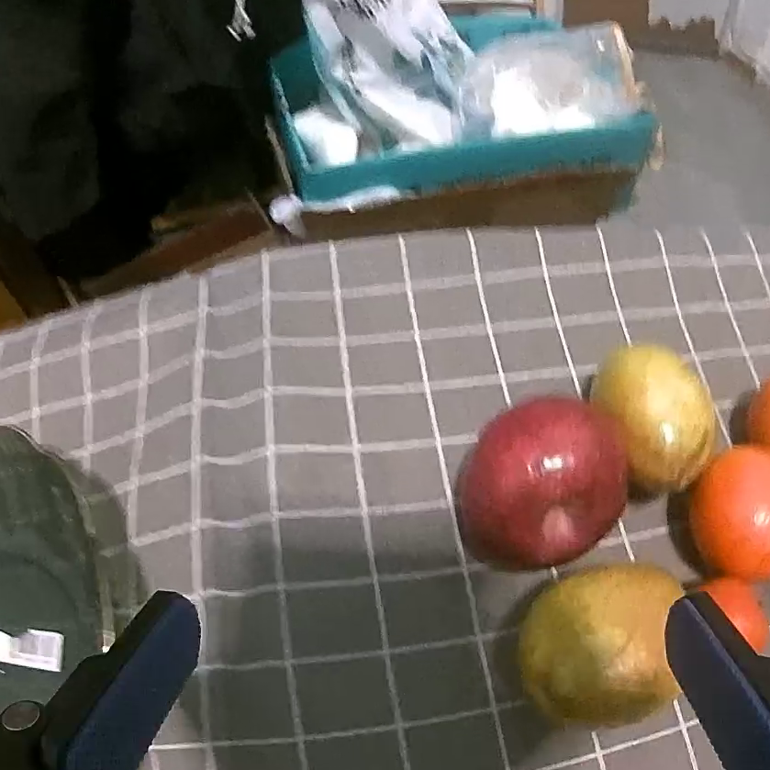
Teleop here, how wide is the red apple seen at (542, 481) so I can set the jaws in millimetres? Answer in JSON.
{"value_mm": 69}

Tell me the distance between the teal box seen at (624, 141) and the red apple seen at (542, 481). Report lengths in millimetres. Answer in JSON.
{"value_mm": 424}

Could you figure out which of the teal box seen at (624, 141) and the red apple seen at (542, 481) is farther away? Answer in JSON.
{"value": "teal box"}

